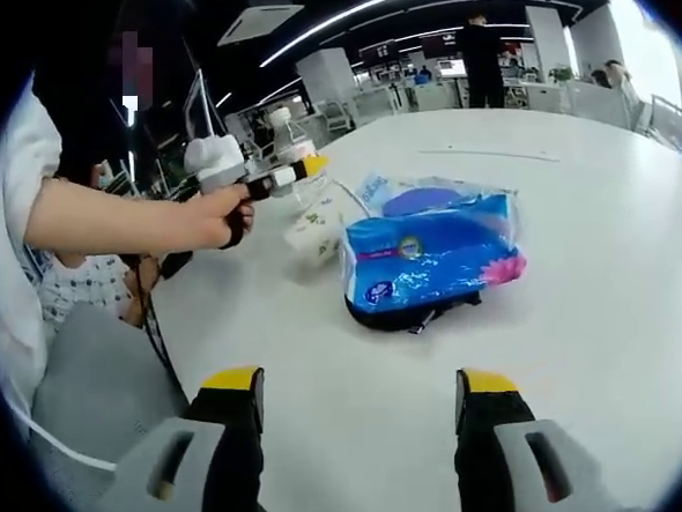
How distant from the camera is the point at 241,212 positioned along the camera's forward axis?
31.1 cm

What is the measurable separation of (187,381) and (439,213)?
12.00 inches

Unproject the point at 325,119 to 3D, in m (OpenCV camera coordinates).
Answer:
(-0.296, -2.335, 3.697)

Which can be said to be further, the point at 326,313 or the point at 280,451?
the point at 326,313

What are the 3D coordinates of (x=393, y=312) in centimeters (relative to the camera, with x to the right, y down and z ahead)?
(3.8, 4.1, 17.0)

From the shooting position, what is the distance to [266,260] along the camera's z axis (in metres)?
0.337

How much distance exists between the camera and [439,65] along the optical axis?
227.6cm

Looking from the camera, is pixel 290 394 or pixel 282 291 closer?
pixel 290 394

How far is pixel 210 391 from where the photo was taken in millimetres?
78

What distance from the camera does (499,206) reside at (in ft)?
0.500

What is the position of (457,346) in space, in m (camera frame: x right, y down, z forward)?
(0.081, 0.063, 0.148)

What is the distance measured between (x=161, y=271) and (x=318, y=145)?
4.170 meters

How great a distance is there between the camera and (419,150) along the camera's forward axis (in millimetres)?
481

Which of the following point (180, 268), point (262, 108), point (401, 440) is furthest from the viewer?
point (262, 108)

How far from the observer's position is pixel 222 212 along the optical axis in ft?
0.876

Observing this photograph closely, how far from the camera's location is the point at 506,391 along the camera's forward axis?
6.8cm

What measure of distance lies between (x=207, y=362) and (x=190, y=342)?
0.061 m

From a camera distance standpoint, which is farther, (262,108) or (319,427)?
(262,108)

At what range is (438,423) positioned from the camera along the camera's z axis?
0.370 feet

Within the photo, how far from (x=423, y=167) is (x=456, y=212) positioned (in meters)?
0.269

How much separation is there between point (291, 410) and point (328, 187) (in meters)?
0.214

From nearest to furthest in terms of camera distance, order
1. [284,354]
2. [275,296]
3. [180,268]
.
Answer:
[284,354]
[275,296]
[180,268]

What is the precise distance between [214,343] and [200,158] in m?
0.214
